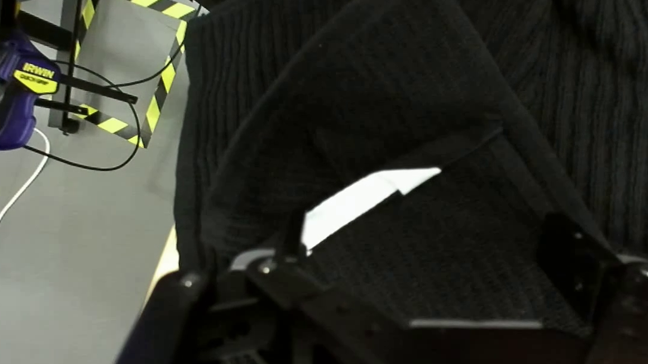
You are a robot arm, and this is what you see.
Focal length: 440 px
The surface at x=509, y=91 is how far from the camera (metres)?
0.181 metres
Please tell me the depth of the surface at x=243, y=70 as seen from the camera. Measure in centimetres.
23.7 centimetres
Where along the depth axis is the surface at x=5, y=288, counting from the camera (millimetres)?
1660 millimetres
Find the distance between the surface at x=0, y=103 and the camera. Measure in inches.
19.7 inches
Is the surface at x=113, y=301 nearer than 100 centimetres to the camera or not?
no
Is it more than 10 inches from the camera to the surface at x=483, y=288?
no
